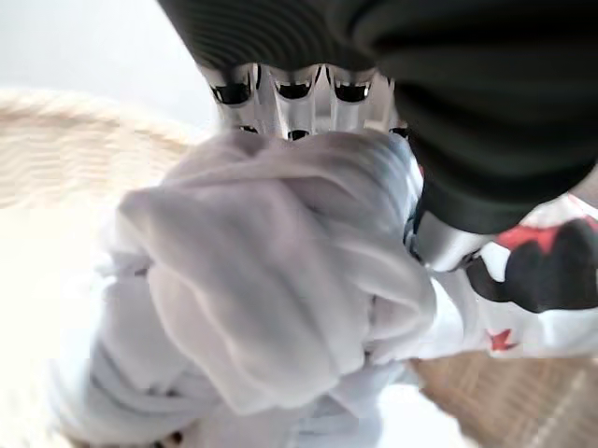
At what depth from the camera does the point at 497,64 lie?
42 mm

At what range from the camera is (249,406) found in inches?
2.90

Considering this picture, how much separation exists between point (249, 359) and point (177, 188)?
46 mm

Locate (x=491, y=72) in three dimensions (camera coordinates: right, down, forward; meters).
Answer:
(0.027, -0.025, 0.043)

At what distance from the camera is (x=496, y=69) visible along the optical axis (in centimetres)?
4.2

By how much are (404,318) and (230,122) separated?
10.3 centimetres

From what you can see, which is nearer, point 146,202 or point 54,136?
point 146,202

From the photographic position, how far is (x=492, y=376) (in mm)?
149

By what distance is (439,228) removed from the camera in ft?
0.253

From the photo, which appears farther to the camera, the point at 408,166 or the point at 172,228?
the point at 408,166

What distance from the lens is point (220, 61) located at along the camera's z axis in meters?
0.079

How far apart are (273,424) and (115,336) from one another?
0.175 feet

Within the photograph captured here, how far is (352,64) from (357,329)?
0.067 metres

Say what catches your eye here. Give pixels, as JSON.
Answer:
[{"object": "bunched white garment", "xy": [270, 280]}]

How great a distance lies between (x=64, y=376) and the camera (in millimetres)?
75

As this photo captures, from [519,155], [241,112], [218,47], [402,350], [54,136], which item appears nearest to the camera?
[519,155]

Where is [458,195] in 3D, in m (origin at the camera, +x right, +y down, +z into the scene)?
(0.033, -0.010, 0.063)

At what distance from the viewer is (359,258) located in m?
0.074
